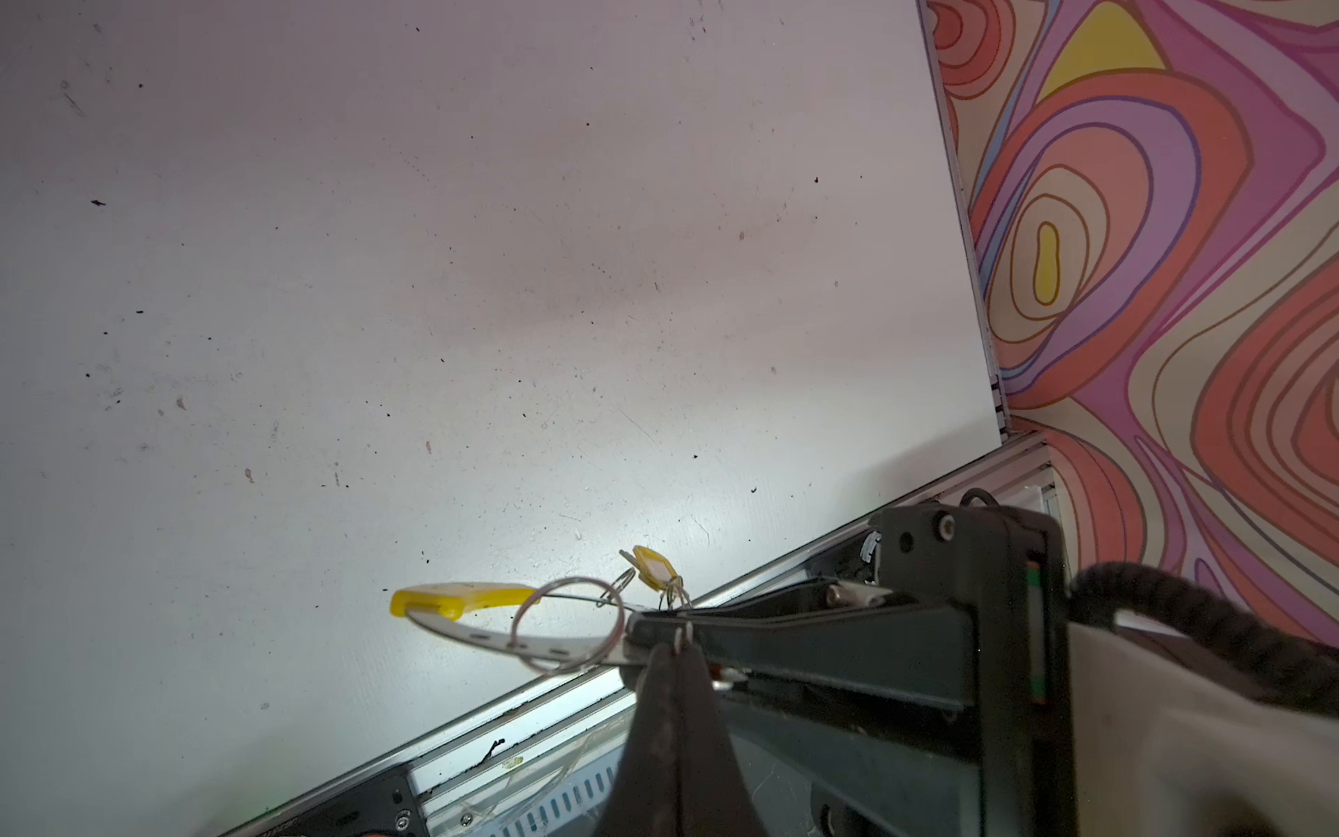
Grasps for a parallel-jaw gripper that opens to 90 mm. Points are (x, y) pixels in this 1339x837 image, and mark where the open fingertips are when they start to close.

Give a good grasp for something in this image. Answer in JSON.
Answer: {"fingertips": [[539, 623], [547, 680]]}

